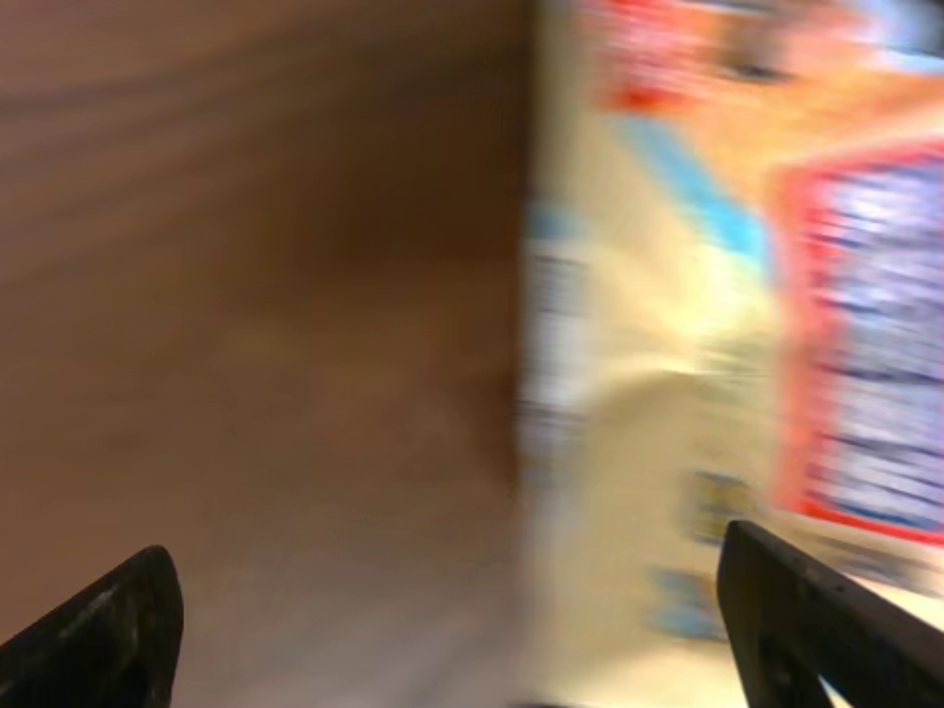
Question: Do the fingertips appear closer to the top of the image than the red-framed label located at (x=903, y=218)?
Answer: Nope.

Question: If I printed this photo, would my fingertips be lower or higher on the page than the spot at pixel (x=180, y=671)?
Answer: Higher.

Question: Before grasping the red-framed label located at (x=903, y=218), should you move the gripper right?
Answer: Yep.

